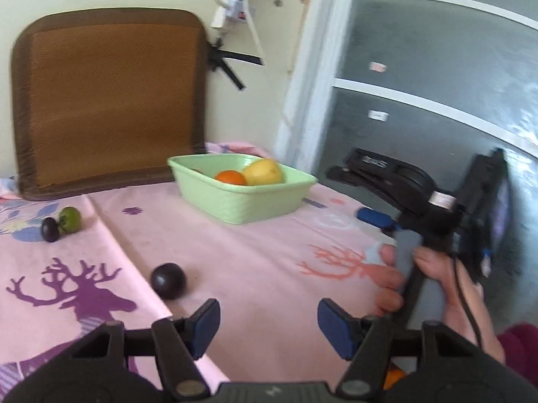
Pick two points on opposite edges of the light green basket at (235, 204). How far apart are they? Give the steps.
True size ~ 18.0 cm
Edges: (180, 188), (308, 188)
Size in the image = 308 - 180 = 128 px
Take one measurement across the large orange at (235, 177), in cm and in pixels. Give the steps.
True size ~ 3.4 cm
Edges: (217, 174), (246, 180)
Size in the image = sqrt((246 - 217)**2 + (180 - 174)**2) = 30 px
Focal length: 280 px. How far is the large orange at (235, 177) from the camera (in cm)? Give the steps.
Distance from the camera = focal length * true size / size in the image = 280 * 3.4 / 30 = 31.7 cm
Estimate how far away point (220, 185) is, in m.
0.296
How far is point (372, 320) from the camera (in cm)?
9.8
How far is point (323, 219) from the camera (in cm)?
40.5
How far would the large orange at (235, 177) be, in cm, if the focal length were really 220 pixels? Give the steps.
Distance from the camera = focal length * true size / size in the image = 220 * 3.4 / 30 = 24.9 cm
